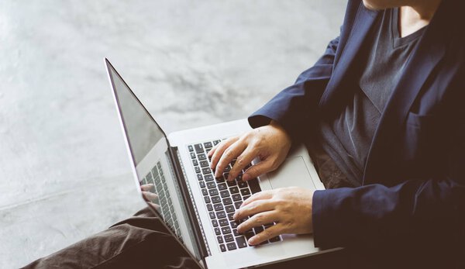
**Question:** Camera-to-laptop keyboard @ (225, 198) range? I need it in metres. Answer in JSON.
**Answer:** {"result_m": 1.60}

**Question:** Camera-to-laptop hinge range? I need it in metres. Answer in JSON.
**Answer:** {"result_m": 1.57}

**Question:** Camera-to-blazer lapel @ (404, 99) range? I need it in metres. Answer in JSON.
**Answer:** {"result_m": 1.41}

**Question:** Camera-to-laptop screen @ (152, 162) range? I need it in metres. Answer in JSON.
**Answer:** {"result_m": 1.53}

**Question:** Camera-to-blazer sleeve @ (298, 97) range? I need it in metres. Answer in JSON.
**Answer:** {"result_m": 1.64}

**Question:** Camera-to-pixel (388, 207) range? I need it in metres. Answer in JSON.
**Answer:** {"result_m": 1.46}

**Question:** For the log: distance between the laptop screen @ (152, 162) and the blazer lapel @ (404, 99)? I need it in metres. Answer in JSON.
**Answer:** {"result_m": 0.46}

